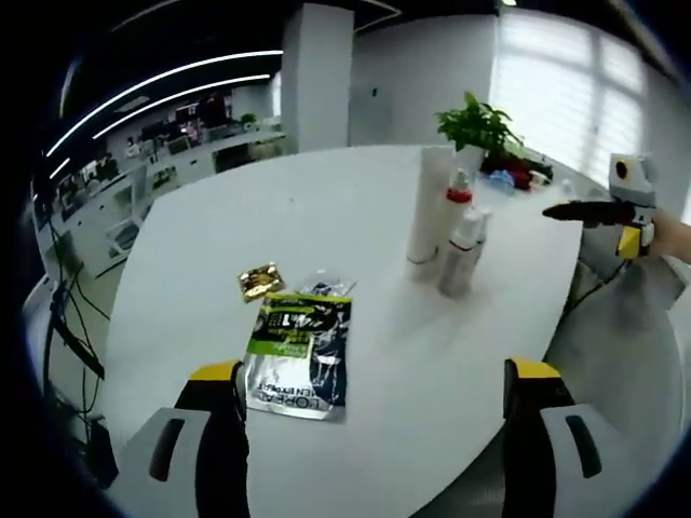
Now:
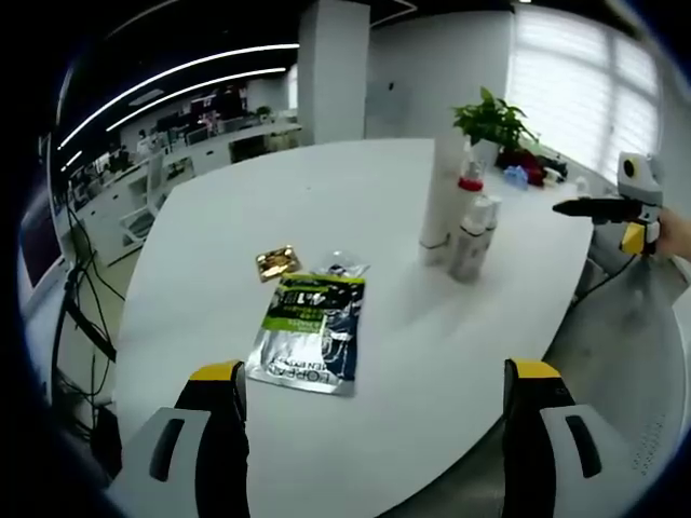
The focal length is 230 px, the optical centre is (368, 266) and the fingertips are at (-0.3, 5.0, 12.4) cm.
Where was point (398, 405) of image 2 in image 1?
[392, 428]
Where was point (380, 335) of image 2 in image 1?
[370, 356]
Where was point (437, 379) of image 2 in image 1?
[430, 400]
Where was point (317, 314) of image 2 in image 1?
[304, 337]
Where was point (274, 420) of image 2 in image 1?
[266, 446]
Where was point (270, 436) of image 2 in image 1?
[264, 461]
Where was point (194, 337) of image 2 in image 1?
[180, 361]
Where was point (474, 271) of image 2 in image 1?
[464, 285]
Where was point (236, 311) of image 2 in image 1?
[221, 334]
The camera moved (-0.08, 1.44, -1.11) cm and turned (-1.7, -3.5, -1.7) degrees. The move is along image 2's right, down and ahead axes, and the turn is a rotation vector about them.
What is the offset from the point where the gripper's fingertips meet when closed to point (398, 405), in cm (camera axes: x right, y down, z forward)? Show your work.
Same point in image 1: (392, 428)
Lens distortion: too large to triangulate
Depth ≈ 18.6 cm
Right of the camera ≈ 2.9 cm
Down from the camera ≈ 13.1 cm
Offset = (right, down, depth) - fingertips = (2.9, 13.1, 18.6) - (-0.3, 5.0, 12.4) = (3.2, 8.1, 6.2) cm
Between the fingers? no
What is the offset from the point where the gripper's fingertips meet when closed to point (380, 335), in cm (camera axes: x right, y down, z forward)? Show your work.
Same point in image 1: (370, 356)
Lens distortion: too large to triangulate
Depth ≈ 24.7 cm
Right of the camera ≈ 1.4 cm
Down from the camera ≈ 7.6 cm
Offset = (right, down, depth) - fingertips = (1.4, 7.6, 24.7) - (-0.3, 5.0, 12.4) = (1.7, 2.6, 12.3) cm
Between the fingers? no
